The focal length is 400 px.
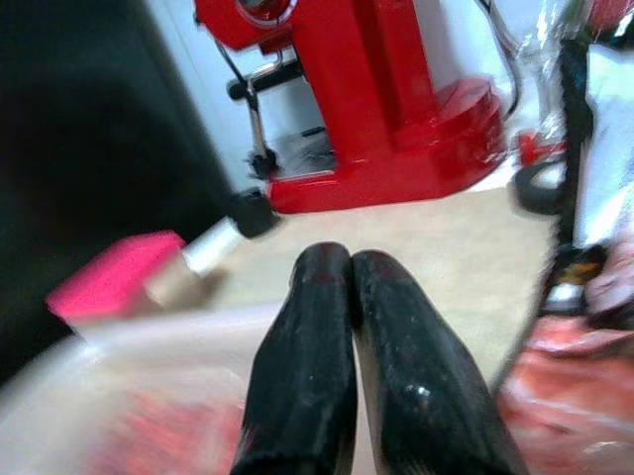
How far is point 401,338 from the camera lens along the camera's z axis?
2.43 inches

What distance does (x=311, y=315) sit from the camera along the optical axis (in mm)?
66

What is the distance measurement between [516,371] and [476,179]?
26.4 cm

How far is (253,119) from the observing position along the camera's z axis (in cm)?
46.5

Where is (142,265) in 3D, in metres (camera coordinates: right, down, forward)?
(-0.125, 0.025, 0.289)

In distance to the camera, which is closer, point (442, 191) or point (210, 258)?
point (442, 191)

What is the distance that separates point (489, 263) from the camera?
256 millimetres

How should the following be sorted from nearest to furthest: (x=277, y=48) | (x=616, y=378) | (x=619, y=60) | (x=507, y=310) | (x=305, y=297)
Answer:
(x=305, y=297) < (x=616, y=378) < (x=619, y=60) < (x=507, y=310) < (x=277, y=48)

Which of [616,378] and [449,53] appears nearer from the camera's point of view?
[616,378]

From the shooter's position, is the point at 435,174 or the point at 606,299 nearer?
the point at 606,299

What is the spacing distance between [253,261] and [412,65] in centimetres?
23.8

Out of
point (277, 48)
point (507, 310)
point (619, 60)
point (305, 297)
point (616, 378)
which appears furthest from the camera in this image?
point (277, 48)

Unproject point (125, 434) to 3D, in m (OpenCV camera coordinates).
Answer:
(-0.111, 0.120, 0.232)

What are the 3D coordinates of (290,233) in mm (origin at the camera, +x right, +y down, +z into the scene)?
(-26, 2, 428)

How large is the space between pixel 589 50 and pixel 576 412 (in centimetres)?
13.8

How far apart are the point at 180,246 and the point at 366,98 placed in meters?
0.21

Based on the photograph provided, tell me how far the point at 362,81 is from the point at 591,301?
0.27 m

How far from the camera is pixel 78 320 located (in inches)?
10.42

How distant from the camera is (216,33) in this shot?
40.5cm

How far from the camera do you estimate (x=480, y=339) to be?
20.0 cm

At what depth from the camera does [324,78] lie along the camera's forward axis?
1.217 feet

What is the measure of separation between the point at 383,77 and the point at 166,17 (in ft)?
1.62

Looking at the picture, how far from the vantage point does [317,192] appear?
1.439 ft
